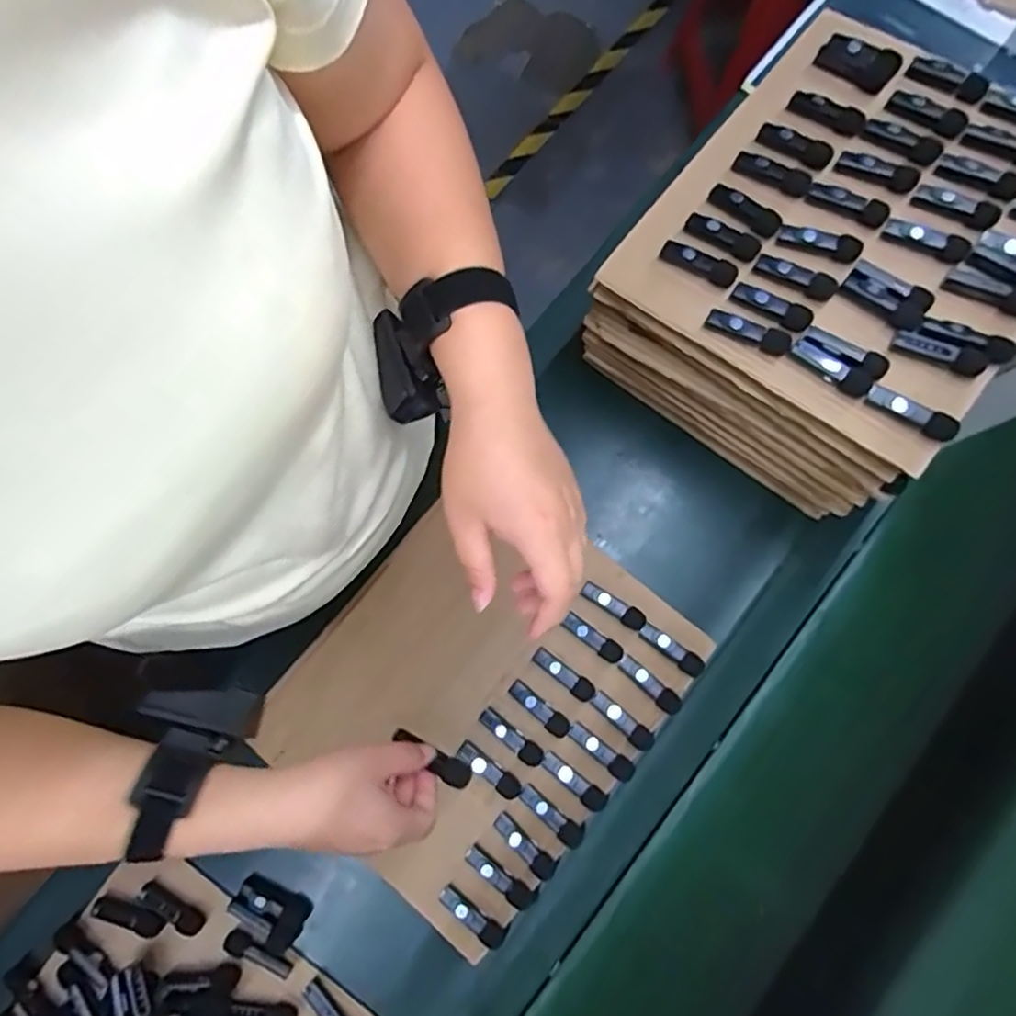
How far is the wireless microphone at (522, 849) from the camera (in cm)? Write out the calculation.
Opposite edges: (495, 819), (552, 875)
Physical size across the line of sight ≈ 6.9 cm
Size in the image = √((552 - 495)² + (875 - 819)²) = 80 px
Focal length ≈ 650 px
Distance = focal length · physical size / size in the image = 650 · 6.9 / 80 = 56.1 cm
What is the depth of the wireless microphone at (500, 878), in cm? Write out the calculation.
Opposite edges: (468, 851), (530, 904)
Physical size across the line of sight ≈ 7.1 cm
Size in the image = √((530 - 468)² + (904 - 851)²) = 82 px
Distance = focal length · physical size / size in the image = 650 · 7.1 / 82 = 56.3 cm
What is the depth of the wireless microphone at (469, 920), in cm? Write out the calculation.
Opposite edges: (440, 894), (502, 943)
Physical size across the line of sight ≈ 6.9 cm
Size in the image = √((502 - 440)² + (943 - 894)²) = 79 px
Distance = focal length · physical size / size in the image = 650 · 6.9 / 79 = 56.8 cm
